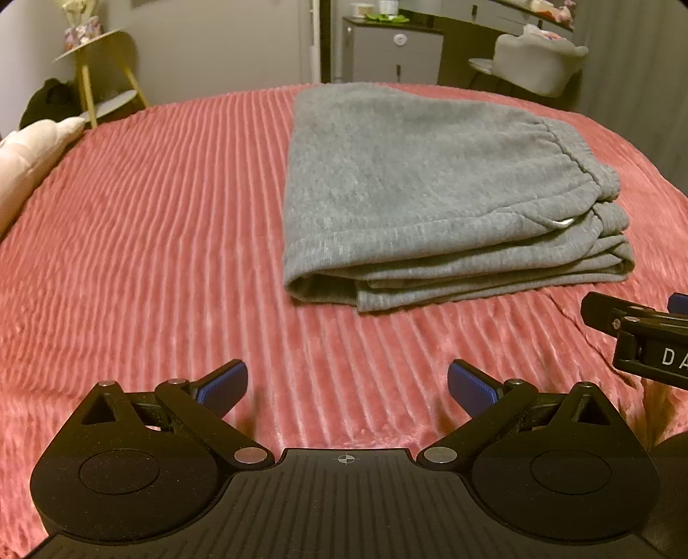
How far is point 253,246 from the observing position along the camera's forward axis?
0.242 m

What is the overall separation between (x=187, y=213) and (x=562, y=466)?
12.28 inches

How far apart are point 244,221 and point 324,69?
4.962ft

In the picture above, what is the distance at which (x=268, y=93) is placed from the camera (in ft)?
1.434

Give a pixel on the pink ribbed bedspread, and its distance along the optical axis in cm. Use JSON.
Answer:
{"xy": [151, 241], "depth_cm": 24.6}

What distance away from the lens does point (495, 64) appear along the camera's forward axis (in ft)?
3.748

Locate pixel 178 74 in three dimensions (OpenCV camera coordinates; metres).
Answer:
(-0.959, -1.216, 1.334)

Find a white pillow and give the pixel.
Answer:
(30, 159)

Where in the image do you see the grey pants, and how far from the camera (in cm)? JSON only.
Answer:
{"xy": [422, 189], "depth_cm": 22.9}

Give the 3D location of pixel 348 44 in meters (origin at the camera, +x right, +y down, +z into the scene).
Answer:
(-0.005, -1.131, 1.181)

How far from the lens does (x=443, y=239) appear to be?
0.192 metres

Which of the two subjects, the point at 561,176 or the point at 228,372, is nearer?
the point at 228,372

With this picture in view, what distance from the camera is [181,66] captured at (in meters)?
1.304

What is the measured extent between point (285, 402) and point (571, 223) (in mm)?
252

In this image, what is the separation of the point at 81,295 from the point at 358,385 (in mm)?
246

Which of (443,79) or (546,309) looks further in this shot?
(443,79)

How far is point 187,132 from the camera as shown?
0.370 m

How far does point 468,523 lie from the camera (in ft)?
0.141

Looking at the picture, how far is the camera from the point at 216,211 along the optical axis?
0.267 m

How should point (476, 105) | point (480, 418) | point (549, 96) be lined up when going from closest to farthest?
point (480, 418) → point (476, 105) → point (549, 96)
